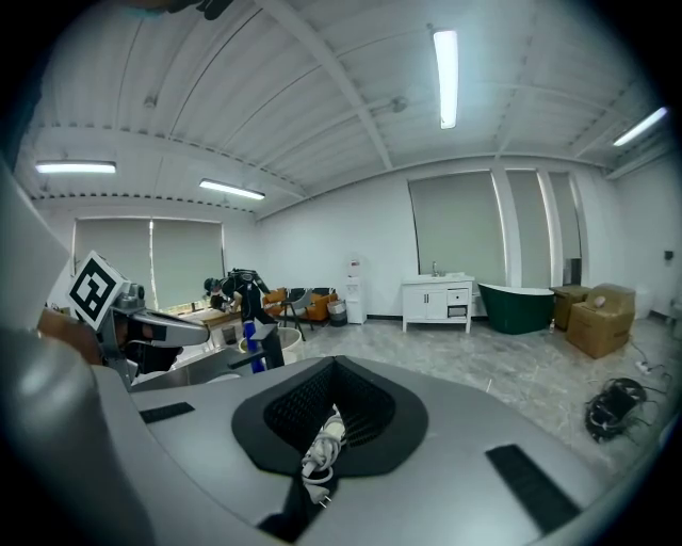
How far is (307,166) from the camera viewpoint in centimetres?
238.1

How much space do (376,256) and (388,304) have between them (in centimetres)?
88.1

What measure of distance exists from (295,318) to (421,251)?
2279 mm

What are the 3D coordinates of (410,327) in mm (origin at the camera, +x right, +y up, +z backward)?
(1130, -791, -2329)

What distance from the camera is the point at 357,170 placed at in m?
2.604

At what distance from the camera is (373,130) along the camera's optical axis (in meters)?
1.519

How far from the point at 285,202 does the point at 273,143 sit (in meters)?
1.807

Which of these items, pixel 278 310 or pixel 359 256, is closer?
pixel 359 256

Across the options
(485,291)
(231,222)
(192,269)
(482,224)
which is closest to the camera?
(485,291)

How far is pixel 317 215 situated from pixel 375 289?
1.938 m

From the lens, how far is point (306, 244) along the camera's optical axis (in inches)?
136.83

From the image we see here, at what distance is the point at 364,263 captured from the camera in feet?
9.589

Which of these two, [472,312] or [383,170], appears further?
[383,170]

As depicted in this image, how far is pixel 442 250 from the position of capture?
2.362 meters

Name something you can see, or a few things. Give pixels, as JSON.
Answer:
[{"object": "cord", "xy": [323, 443]}]

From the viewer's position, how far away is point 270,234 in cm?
397.7

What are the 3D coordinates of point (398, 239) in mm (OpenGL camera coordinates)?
(1020, 641, -2622)

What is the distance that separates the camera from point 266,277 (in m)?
4.159
